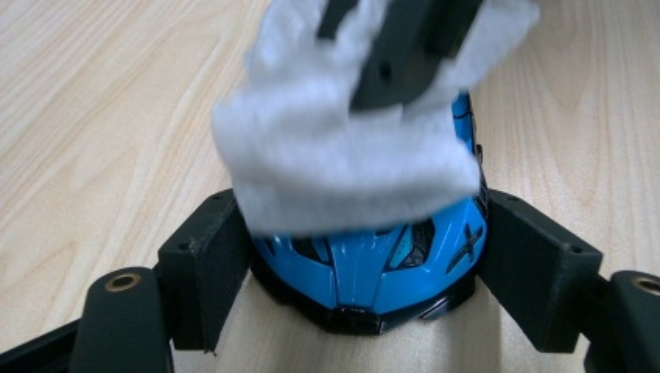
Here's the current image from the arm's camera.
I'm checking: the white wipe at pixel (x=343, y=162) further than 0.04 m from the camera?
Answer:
Yes
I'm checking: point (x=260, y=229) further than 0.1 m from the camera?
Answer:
No
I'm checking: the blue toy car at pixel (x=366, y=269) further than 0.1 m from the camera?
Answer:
No
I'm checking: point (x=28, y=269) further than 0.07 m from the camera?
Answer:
Yes
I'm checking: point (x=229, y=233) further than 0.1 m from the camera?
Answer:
No
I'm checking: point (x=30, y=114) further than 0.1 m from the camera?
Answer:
Yes
